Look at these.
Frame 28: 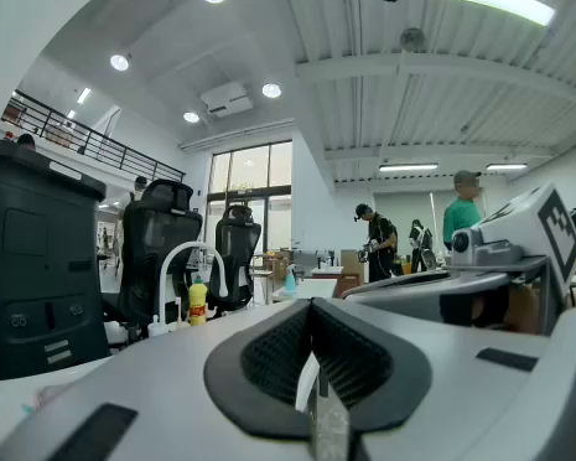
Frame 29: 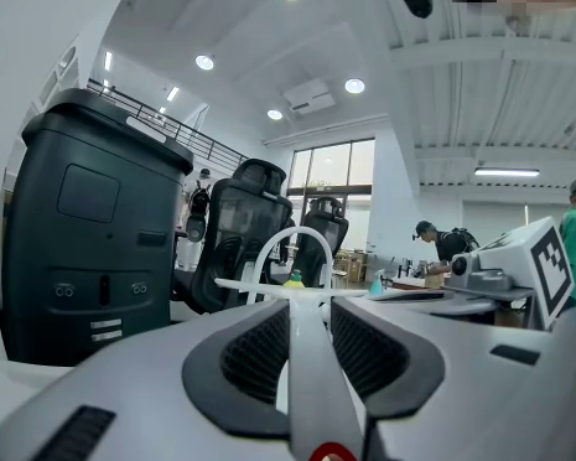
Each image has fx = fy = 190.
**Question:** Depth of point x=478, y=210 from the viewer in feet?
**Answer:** 9.8 ft.

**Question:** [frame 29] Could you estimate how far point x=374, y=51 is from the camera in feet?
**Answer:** 3.3 ft.

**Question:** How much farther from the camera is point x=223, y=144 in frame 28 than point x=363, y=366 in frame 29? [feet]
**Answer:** 17.8 ft.

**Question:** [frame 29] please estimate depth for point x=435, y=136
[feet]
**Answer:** 6.7 ft.

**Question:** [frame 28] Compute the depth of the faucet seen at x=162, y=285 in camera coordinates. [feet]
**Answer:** 1.5 ft.

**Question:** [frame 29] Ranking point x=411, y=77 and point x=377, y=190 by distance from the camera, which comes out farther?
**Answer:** Point x=377, y=190.

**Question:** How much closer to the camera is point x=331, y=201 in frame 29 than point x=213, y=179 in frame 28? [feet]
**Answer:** 15.0 ft.

